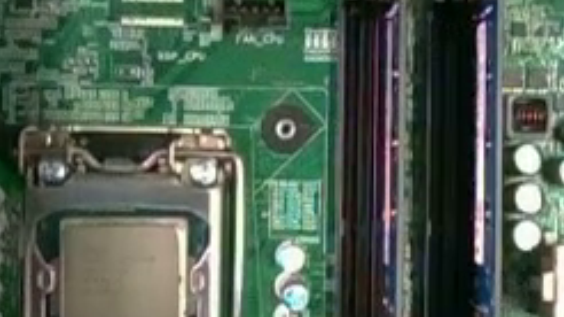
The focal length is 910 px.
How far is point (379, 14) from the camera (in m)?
0.217
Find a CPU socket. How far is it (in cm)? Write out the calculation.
Position in the image: (136, 253)
Edge pixels: (26, 285), (237, 285)
Apparent size = 237 - 26 = 211 px
Real size: about 4.9 cm
Distance = focal length * real size / apparent size = 910 * 4.9 / 211 = 21.1 cm
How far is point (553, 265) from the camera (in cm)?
20.6
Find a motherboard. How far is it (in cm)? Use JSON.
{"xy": [69, 253], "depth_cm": 21.3}
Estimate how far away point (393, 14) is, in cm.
21.5
